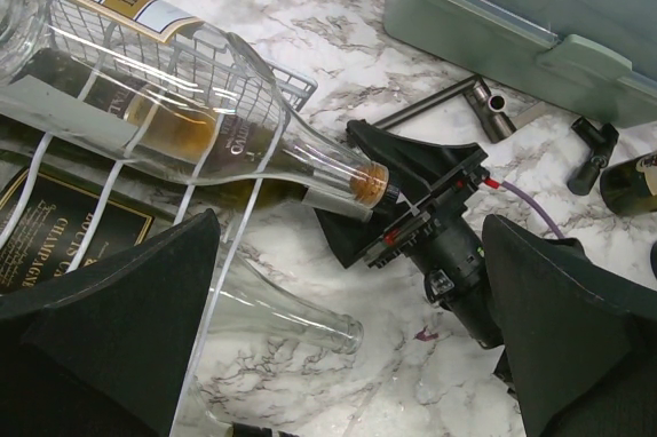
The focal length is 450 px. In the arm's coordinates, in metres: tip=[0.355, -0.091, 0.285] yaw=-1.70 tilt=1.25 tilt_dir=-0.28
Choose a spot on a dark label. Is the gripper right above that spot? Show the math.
Dark label: at (39, 251)
Going straight down, the gripper lands at: (238, 282)
Error right in the image ≈ -0.120 m
Error up in the image ≈ 0.009 m
Image right, in the arm's axes = (cos(yaw), sin(yaw)) = (cos(-1.70), sin(-1.70)) = (-0.129, -0.992)
Image up, in the arm's axes = (-sin(yaw), cos(yaw)) = (0.992, -0.129)
Move = error right × image right + error up × image up = -0.120 × (-0.129, -0.992) + 0.009 × (0.992, -0.129) = (0.024, 0.118) m
New position = tip + move = (0.355, -0.091) + (0.024, 0.118) = (0.379, 0.027) m
Distance to move = √(0.024² + 0.118²) = 0.120 m
Lined up (within 0.02 m)? 0.120 ≥ 0.02, so no
